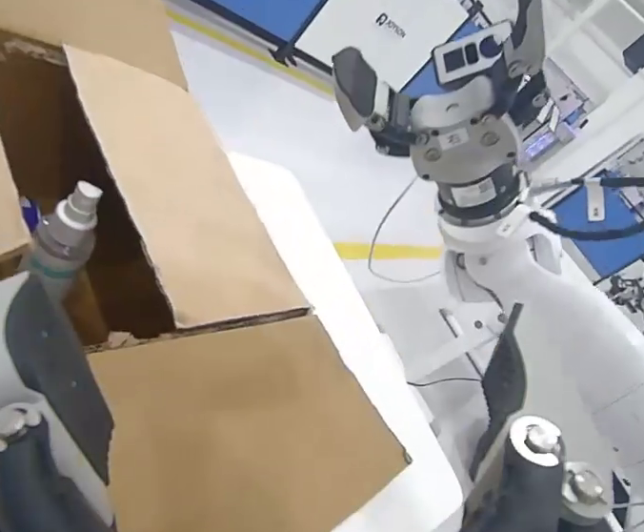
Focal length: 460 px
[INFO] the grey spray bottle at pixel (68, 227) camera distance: 27.5 cm
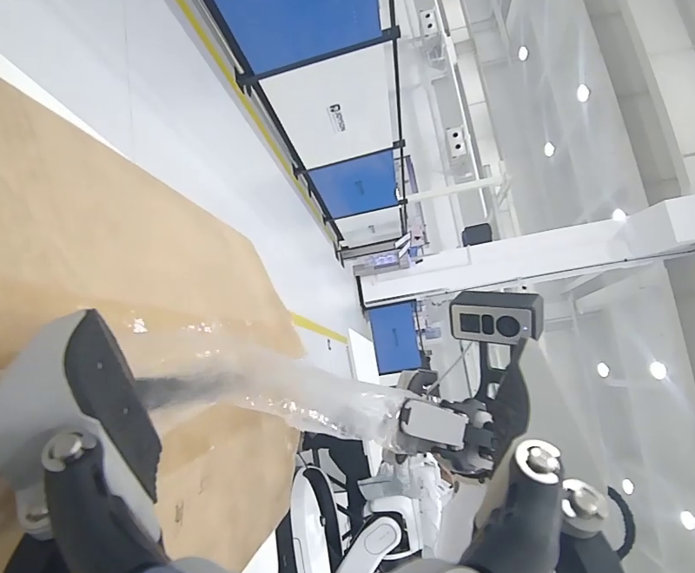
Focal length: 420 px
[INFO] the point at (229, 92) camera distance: 283.7 cm
